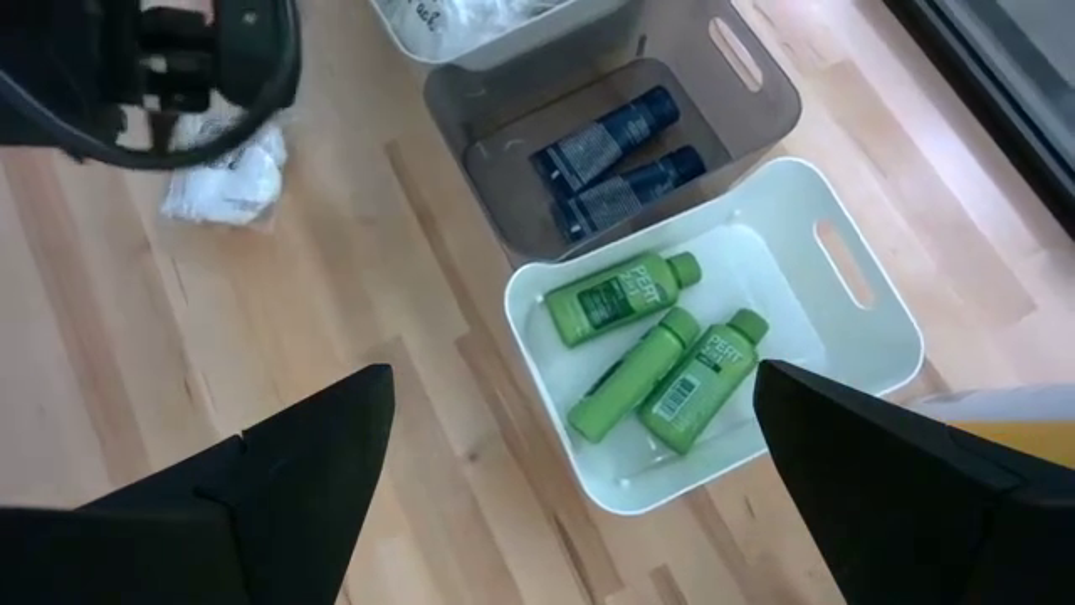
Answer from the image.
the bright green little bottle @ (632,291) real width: 36 mm
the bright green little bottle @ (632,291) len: 100 mm
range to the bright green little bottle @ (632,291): 342 mm
